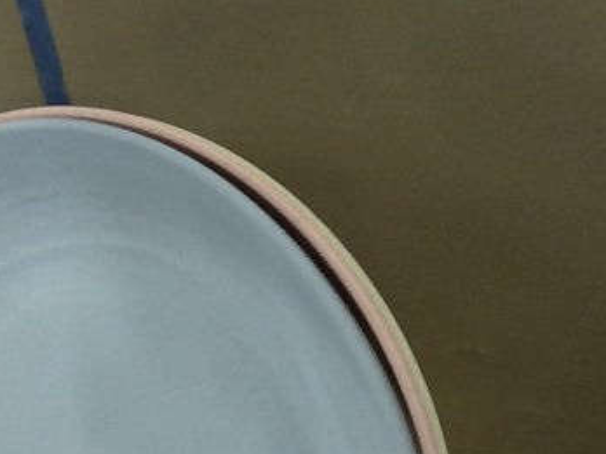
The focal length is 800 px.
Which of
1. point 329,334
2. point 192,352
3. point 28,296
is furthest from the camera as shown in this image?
point 28,296

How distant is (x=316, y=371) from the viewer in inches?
7.96

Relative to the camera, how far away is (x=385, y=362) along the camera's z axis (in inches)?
7.72

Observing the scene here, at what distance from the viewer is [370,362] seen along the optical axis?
0.189 meters

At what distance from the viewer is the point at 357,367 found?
0.193m

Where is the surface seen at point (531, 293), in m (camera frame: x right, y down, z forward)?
(0.059, 0.017, 0.204)

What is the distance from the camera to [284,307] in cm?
20.4

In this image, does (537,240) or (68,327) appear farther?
(68,327)

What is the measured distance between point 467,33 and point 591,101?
0.121 ft

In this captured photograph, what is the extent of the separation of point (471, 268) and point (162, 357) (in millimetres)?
89

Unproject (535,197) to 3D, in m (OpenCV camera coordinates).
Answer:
(0.060, -0.008, 0.205)

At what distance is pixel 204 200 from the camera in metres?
0.206

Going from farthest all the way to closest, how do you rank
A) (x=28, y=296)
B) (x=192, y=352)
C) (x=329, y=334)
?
(x=28, y=296) → (x=192, y=352) → (x=329, y=334)

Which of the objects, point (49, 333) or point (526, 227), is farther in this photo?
point (49, 333)

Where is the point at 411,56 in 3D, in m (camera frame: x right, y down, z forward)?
(0.029, -0.046, 0.218)

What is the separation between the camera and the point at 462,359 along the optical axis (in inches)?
8.24

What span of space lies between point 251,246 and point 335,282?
23mm

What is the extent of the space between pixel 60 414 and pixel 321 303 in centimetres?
9.7

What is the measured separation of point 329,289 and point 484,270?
44 mm

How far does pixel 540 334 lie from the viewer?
7.99 inches

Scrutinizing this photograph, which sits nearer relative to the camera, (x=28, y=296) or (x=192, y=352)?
(x=192, y=352)

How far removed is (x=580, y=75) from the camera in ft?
0.661

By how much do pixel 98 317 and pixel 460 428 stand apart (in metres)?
0.108
